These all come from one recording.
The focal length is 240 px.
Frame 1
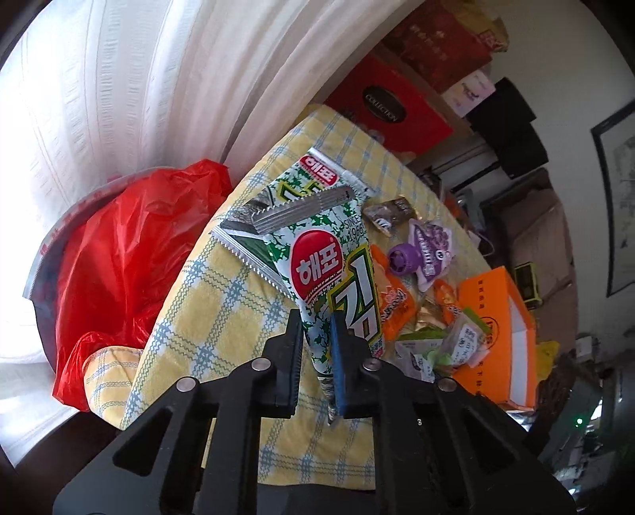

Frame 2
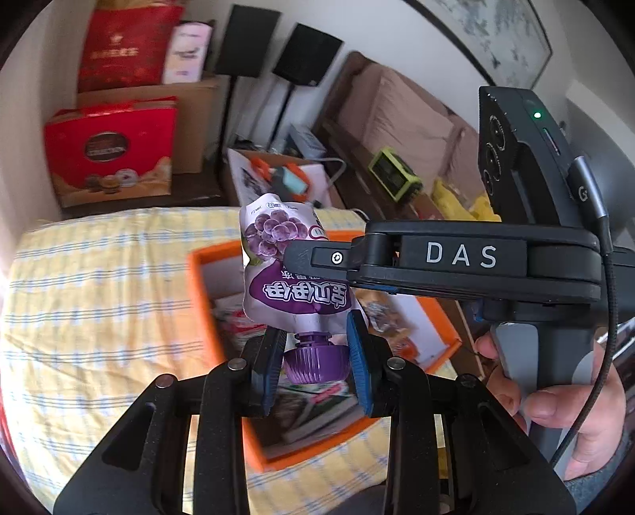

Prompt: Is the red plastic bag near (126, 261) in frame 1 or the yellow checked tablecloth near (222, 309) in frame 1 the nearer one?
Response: The yellow checked tablecloth sits closer.

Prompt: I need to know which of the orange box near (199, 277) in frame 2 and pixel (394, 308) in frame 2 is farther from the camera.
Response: It would be pixel (394, 308) in frame 2.

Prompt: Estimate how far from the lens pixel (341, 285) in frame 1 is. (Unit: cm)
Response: That's 12.7 centimetres.

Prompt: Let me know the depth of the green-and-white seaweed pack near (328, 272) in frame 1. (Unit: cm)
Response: Looks like 12.0 centimetres.

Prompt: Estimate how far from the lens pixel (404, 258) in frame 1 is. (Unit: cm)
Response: The depth is 21.9 centimetres.

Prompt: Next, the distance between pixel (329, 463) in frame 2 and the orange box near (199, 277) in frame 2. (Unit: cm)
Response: Around 21.0 centimetres.

